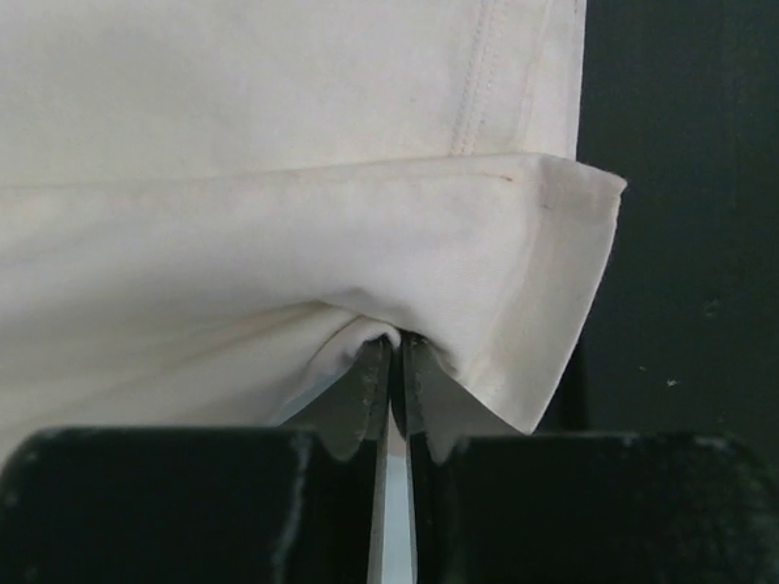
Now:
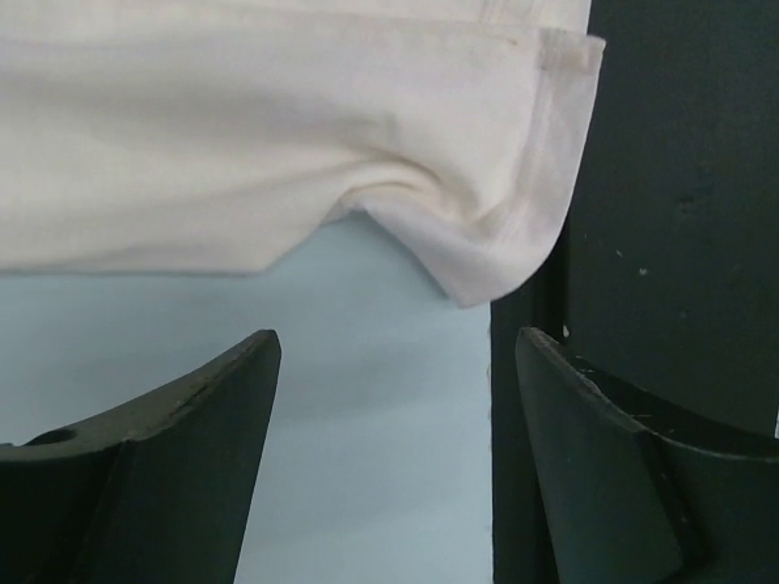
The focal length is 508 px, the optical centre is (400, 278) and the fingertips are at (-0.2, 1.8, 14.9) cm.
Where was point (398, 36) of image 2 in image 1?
[355, 190]
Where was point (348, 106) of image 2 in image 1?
[298, 286]
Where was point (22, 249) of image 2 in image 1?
out of view
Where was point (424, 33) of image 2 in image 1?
[389, 181]
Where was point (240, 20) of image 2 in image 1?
[135, 203]
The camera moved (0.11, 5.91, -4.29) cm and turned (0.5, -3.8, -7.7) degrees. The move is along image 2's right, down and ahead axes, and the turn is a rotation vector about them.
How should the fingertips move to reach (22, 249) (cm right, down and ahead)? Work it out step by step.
In image 1: out of view, so can't triangulate
Depth ≈ 17.7 cm
Right of the camera = (x - centre x) · depth / focal length = (22 - 400) · 17.7 / 508 = -13.2 cm
Down from the camera = (y - centre y) · depth / focal length = (249 - 278) · 17.7 / 508 = -1.0 cm
From the fingertips = (right, down, depth) - fingertips = (-13.2, -1.0, 17.7) - (-0.2, 1.8, 14.9) = (-13.0, -2.8, 2.8) cm
Between the fingers? no
